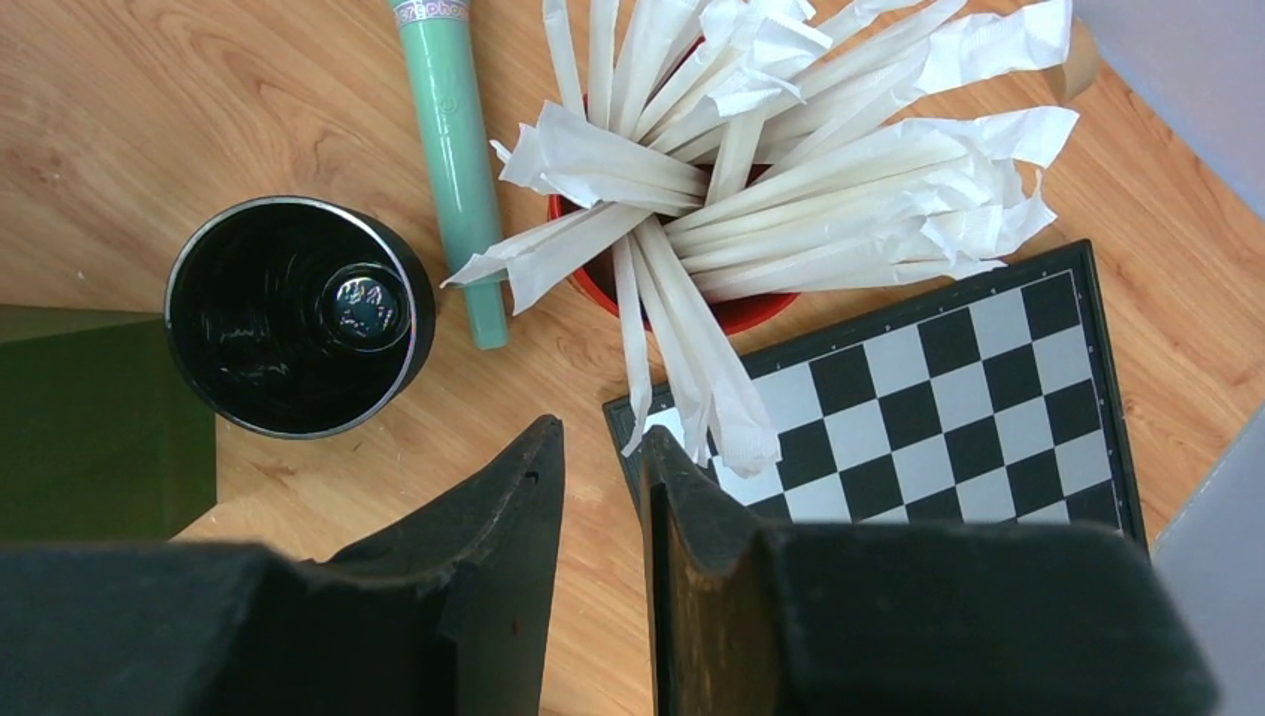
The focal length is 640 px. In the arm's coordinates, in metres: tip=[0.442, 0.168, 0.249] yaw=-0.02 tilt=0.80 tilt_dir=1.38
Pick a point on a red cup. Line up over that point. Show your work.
Red cup: at (740, 313)
Spot straight below the gripper: (554, 351)
Offset right in the picture ≈ 0.064 m
Offset up in the picture ≈ 0.024 m
Picture right, in the arm's axes = (cos(yaw), sin(yaw)) = (cos(-0.02), sin(-0.02)) = (1.000, -0.020)
Picture up, in the arm's axes = (-sin(yaw), cos(yaw)) = (0.020, 1.000)
Move = offset right * picture right + offset up * picture up = 0.064 * (1.000, -0.020) + 0.024 * (0.020, 1.000) = (0.064, 0.023) m
New position = tip + move = (0.442, 0.168) + (0.064, 0.023) = (0.506, 0.191) m
Length of the move = sqrt(0.064^2 + 0.023^2) = 0.068 m
Lined up before moving (within 0.02 m)? 0.068 >= 0.02, so no
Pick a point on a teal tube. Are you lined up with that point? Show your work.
Teal tube: at (433, 45)
Spot straight below the gripper: (554, 351)
Offset right in the picture ≈ -0.059 m
Offset up in the picture ≈ 0.155 m
Picture right, in the arm's axes = (cos(yaw), sin(yaw)) = (cos(-0.02), sin(-0.02)) = (1.000, -0.020)
Picture up, in the arm's axes = (-sin(yaw), cos(yaw)) = (0.020, 1.000)
Move = offset right * picture right + offset up * picture up = -0.059 * (1.000, -0.020) + 0.155 * (0.020, 1.000) = (-0.056, 0.156) m
New position = tip + move = (0.442, 0.168) + (-0.056, 0.156) = (0.386, 0.324) m
Length of the move = sqrt((-0.056)^2 + 0.156^2) = 0.166 m
Lined up (within 0.02 m)? 0.166 >= 0.02, so no
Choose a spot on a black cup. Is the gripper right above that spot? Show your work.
Black cup: at (300, 297)
Spot straight below the gripper: (554, 351)
Offset right in the picture ≈ -0.122 m
Offset up in the picture ≈ 0.032 m
Picture right, in the arm's axes = (cos(yaw), sin(yaw)) = (cos(-0.02), sin(-0.02)) = (1.000, -0.020)
Picture up, in the arm's axes = (-sin(yaw), cos(yaw)) = (0.020, 1.000)
Move = offset right * picture right + offset up * picture up = -0.122 * (1.000, -0.020) + 0.032 * (0.020, 1.000) = (-0.121, 0.034) m
New position = tip + move = (0.442, 0.168) + (-0.121, 0.034) = (0.321, 0.202) m
Length of the move = sqrt((-0.121)^2 + 0.034^2) = 0.126 m
Lined up (within 0.02 m)? 0.126 >= 0.02, so no
